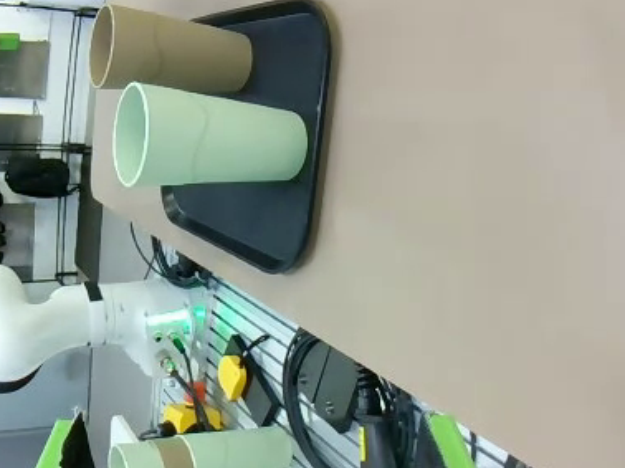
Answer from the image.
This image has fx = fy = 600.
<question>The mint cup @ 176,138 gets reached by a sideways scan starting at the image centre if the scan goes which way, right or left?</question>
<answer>left</answer>
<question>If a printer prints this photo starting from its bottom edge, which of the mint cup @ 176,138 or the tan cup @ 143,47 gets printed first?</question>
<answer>the mint cup</answer>
